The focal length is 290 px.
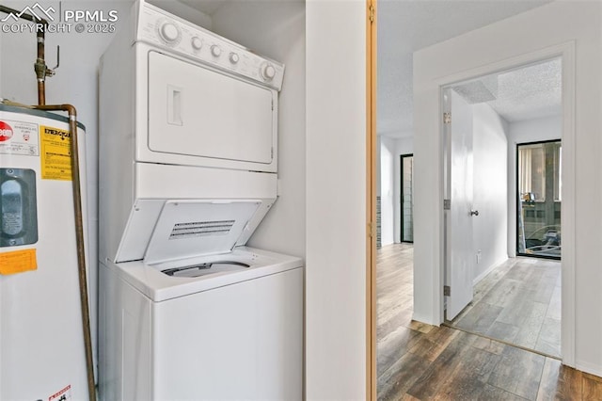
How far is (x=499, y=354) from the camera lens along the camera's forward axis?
220 cm

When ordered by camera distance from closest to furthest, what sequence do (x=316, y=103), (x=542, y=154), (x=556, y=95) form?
(x=316, y=103) < (x=556, y=95) < (x=542, y=154)

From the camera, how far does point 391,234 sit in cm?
713

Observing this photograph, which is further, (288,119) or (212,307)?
(288,119)

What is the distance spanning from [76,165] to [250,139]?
2.57 ft

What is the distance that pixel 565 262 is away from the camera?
205cm

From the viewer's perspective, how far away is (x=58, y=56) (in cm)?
158

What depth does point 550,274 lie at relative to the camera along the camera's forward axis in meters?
4.27

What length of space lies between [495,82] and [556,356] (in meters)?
2.74

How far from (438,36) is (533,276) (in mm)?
3778

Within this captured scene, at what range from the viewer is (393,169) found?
7.12 m

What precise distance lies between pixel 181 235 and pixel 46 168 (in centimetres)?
59

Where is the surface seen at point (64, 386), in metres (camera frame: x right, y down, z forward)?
(-1.02, 0.80, 1.24)

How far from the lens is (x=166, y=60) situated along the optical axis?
1188 millimetres

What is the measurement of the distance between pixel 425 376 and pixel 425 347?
38cm

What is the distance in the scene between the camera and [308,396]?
138cm

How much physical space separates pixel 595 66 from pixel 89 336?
133 inches

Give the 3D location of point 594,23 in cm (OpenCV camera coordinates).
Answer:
(199, -120, 194)

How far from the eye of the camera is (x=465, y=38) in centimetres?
252

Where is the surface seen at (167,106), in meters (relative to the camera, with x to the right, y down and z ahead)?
(-0.56, -0.39, 1.20)

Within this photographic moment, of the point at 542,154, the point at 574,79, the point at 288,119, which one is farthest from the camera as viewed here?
the point at 542,154

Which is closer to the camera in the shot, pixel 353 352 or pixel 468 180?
pixel 353 352

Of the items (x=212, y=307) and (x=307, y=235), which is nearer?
(x=212, y=307)
